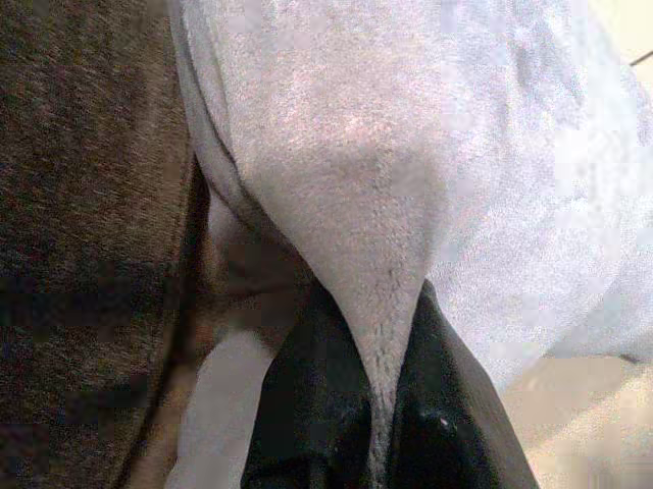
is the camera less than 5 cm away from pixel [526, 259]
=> No
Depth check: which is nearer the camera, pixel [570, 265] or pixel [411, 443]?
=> Pixel [411, 443]
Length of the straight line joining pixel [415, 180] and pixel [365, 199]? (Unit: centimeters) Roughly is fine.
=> 1 cm
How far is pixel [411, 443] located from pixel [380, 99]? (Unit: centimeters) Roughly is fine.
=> 6 cm
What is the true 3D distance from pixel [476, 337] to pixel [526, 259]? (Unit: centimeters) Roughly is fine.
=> 3 cm
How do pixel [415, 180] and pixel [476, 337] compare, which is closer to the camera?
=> Pixel [415, 180]
